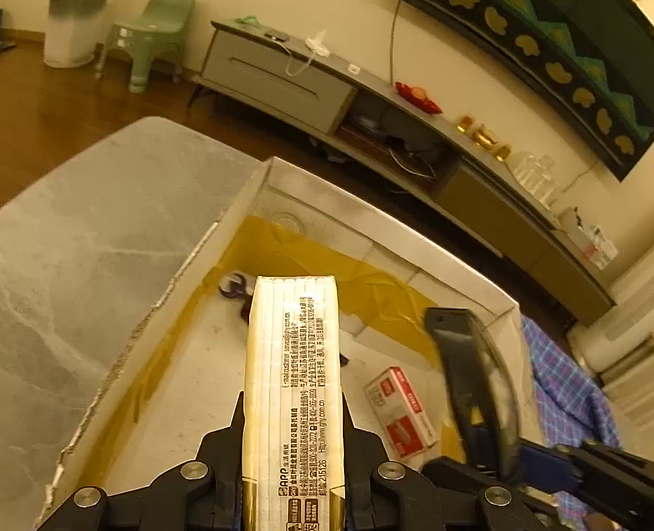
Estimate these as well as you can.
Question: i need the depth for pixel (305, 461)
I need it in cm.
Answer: 7.1

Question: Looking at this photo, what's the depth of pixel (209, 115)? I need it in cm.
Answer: 146.2

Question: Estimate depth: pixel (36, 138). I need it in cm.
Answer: 92.1

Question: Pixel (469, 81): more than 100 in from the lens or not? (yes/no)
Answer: no

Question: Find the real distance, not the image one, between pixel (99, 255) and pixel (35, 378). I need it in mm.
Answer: 118

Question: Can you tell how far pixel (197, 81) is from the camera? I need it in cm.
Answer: 130.7

